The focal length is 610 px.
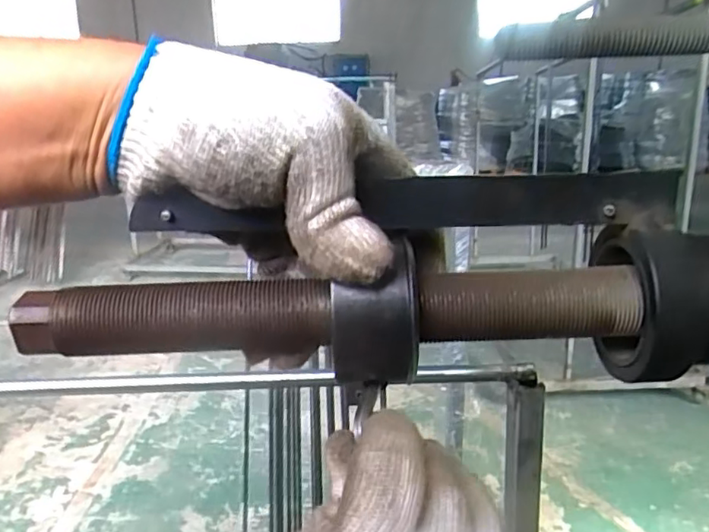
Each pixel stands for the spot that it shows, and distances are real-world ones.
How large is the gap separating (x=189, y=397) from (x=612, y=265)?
271.8cm

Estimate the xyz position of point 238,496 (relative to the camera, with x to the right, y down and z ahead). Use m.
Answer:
(-0.407, 0.808, 2.137)

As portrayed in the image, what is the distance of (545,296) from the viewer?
10.44 inches

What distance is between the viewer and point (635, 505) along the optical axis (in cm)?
202.0

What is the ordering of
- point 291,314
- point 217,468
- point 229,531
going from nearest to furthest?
point 291,314, point 229,531, point 217,468

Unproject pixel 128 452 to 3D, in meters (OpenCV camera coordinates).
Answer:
(-0.895, 0.740, 2.419)

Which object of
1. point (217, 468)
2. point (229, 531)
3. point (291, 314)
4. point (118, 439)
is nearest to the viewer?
point (291, 314)

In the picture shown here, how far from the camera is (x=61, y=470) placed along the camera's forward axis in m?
2.314

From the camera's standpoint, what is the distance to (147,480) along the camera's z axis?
2231mm

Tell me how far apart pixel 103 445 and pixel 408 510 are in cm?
257.5

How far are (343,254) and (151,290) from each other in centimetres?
9.5

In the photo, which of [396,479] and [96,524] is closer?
[396,479]

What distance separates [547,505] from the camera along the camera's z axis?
77.79 inches

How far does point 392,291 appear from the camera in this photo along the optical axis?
0.250 m

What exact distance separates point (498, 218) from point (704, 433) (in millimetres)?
2580

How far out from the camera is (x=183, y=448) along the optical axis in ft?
7.902

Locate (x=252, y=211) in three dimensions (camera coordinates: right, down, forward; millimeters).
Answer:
(-44, -24, 264)

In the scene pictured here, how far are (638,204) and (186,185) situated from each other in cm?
19.2

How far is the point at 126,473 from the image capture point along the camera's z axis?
2276 mm

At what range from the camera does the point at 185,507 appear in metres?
2.070

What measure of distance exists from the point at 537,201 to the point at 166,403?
2722 mm

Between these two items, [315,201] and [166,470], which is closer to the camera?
[315,201]

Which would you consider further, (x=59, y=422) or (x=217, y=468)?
(x=59, y=422)
